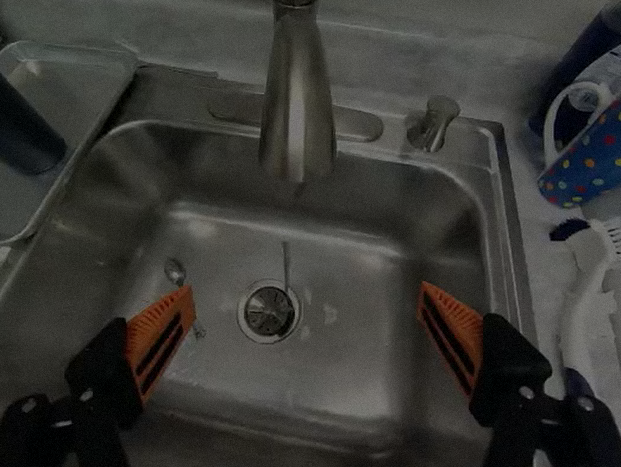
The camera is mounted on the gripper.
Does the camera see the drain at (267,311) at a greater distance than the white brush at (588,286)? yes
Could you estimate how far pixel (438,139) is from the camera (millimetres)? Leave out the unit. 391
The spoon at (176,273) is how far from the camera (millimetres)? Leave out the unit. 521
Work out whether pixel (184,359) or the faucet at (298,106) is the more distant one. pixel (184,359)
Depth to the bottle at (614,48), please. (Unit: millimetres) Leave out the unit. 277
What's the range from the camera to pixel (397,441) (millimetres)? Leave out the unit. 422
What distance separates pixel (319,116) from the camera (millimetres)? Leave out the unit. 169
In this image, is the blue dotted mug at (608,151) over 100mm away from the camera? yes
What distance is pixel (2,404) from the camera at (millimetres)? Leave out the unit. 284
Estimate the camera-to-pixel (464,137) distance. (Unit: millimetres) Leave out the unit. 421
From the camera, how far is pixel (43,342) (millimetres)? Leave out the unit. 345
